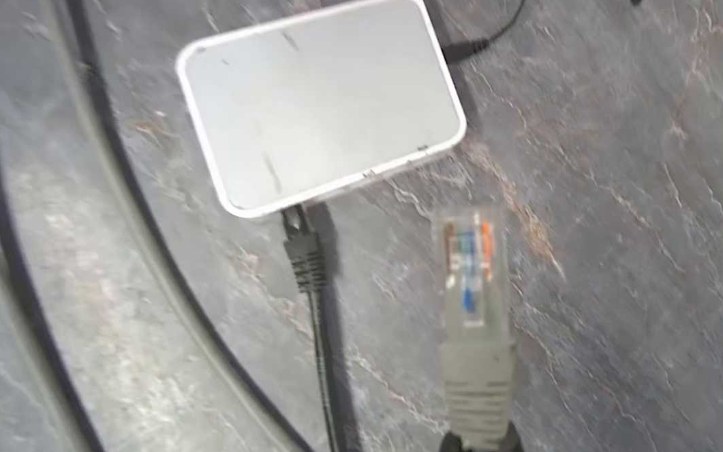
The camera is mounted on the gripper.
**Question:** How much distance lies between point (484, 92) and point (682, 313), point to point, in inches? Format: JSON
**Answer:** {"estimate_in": 5.9}

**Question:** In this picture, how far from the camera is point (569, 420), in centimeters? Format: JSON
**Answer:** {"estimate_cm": 20.8}

